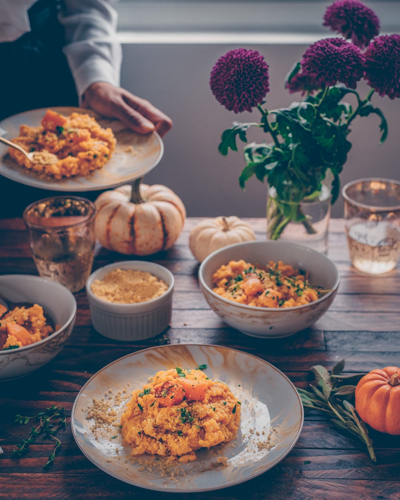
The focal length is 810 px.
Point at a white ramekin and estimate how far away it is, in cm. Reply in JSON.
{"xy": [131, 313], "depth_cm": 86.0}
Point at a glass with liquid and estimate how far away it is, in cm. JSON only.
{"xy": [63, 238], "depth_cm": 93.3}
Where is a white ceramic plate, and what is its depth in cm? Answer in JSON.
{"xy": [205, 472], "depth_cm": 70.1}
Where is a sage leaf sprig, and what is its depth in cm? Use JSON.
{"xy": [337, 401], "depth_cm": 78.4}
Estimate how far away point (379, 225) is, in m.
0.959
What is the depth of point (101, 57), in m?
1.147
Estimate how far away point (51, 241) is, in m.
0.933
